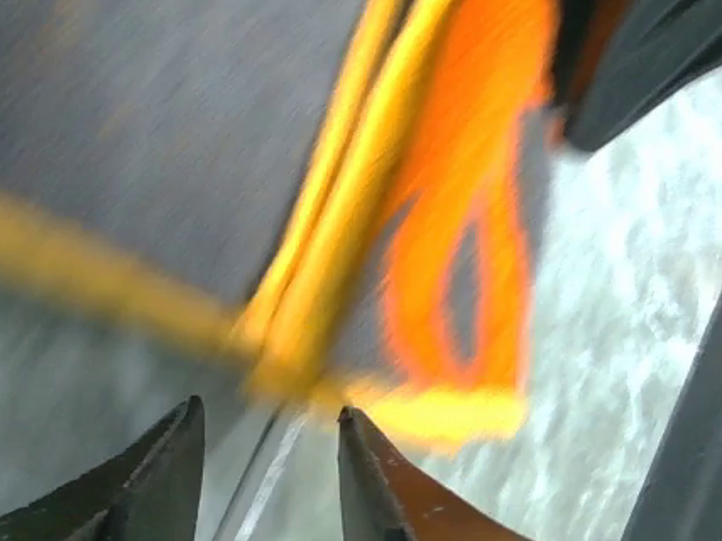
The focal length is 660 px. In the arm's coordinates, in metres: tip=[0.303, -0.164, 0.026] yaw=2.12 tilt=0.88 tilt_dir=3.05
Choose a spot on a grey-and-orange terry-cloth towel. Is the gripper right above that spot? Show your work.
Grey-and-orange terry-cloth towel: pixel (259, 147)
Where the gripper would land: (232, 402)
Gap right in the image ≈ 0.007 m
Gap up in the image ≈ 0.060 m
Image right, in the arm's axes = (cos(yaw), sin(yaw)) = (cos(2.12), sin(2.12)) = (-0.522, 0.853)
Image up, in the arm's axes = (-sin(yaw), cos(yaw)) = (-0.853, -0.522)
Move = gap right · image right + gap up · image up = 0.007 · (-0.522, 0.853) + 0.060 · (-0.853, -0.522) = (-0.055, -0.025) m
Goal = tip + move = (0.303, -0.164) + (-0.055, -0.025) = (0.248, -0.189) m
Distance to move = √((-0.055)² + (-0.025)²) = 0.060 m
Lined up (within 0.02 m)? 0.060 ≥ 0.02, so no
